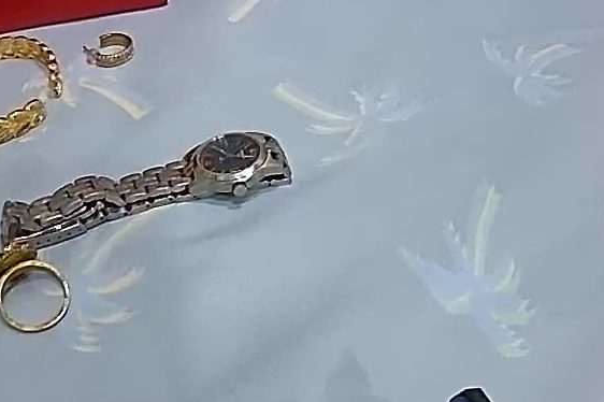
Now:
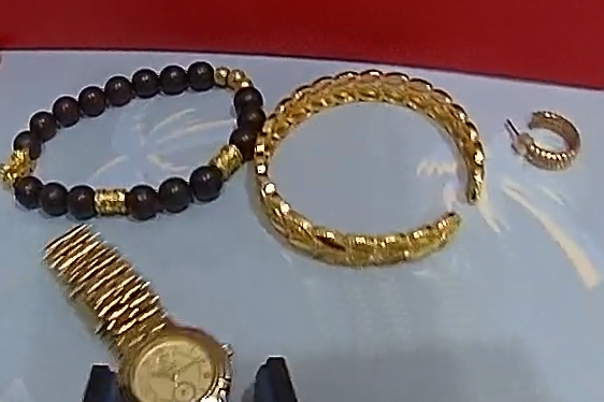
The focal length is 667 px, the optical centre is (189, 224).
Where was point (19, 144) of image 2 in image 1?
out of view
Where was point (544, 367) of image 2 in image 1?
[105, 164]
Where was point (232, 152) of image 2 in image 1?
out of view
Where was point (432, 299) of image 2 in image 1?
[31, 149]
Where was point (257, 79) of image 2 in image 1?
out of view
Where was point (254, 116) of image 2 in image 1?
out of view
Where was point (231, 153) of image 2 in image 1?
out of view
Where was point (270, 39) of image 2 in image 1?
out of view
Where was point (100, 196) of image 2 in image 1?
out of view
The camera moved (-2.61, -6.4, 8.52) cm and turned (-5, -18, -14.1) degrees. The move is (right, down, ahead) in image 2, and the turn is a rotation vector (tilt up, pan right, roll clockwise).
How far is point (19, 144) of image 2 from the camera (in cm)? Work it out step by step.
In image 1: out of view, so can't triangulate
Estimated depth ≈ 18.0 cm
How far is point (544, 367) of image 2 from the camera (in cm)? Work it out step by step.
In image 1: (105, 164)
Lens distortion: too large to triangulate
Estimated depth ≈ 11.9 cm
